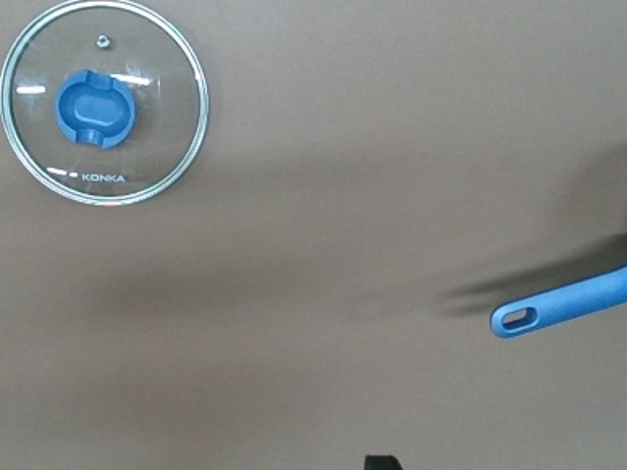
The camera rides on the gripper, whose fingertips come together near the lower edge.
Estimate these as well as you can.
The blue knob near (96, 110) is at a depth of 48.7 cm.
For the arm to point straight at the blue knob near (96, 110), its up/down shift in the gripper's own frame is 12.6 cm up.
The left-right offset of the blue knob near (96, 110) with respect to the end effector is 8.8 cm to the left.
